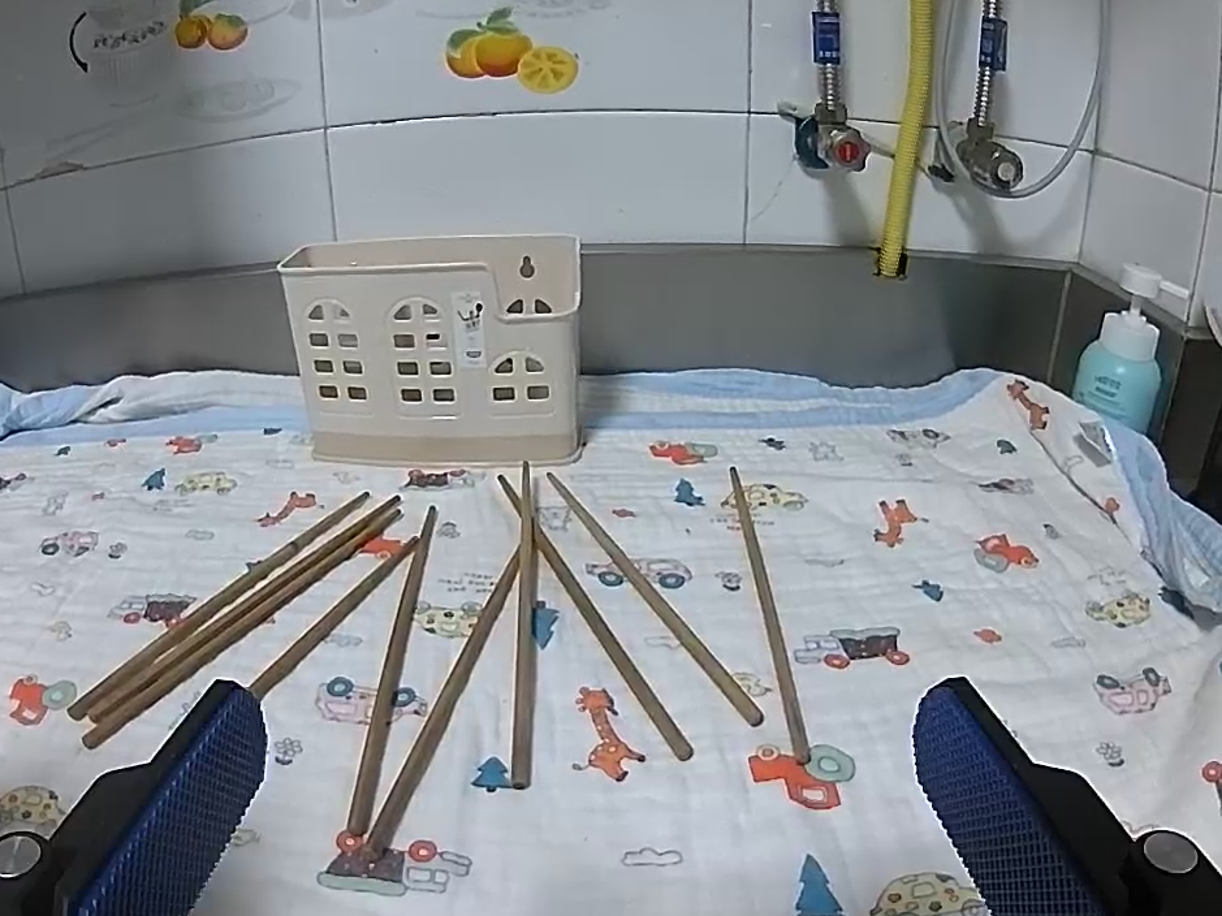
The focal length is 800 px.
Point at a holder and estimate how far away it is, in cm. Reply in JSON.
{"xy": [428, 345], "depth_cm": 50.2}
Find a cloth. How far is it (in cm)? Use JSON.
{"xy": [974, 617], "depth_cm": 38.8}
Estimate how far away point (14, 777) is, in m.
0.290
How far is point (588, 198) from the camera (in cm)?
60.7
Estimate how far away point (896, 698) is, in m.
0.343
